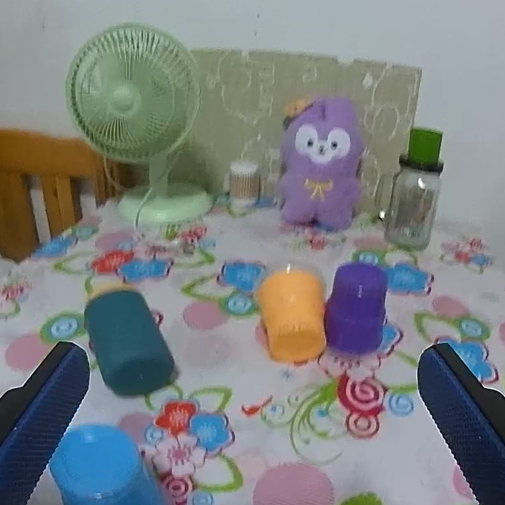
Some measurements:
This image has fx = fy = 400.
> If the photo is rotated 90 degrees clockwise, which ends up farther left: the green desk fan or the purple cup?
the purple cup
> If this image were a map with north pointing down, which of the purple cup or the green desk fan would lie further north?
the purple cup
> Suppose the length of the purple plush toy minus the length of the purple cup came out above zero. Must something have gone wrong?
no
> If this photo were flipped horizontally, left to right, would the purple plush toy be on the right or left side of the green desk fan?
left
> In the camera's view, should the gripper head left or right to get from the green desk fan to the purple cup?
right
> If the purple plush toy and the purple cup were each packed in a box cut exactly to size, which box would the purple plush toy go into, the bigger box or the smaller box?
the bigger box
